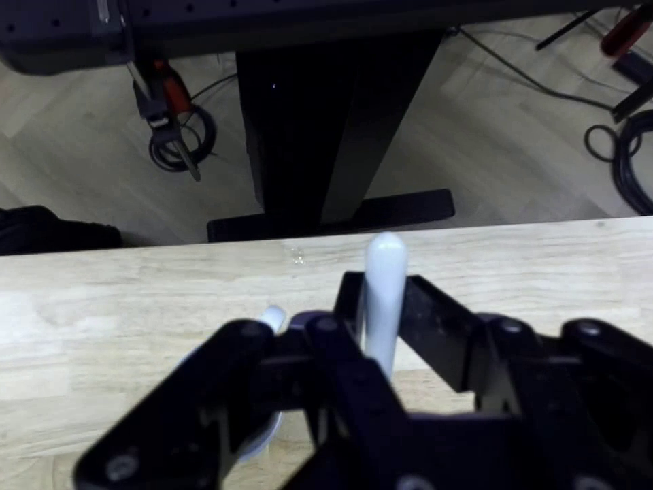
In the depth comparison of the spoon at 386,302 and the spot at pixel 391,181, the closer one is the spoon at 386,302.
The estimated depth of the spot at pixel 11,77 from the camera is 1.260 meters.
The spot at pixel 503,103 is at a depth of 1.354 meters.
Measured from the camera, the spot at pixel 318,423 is 0.114 meters away.
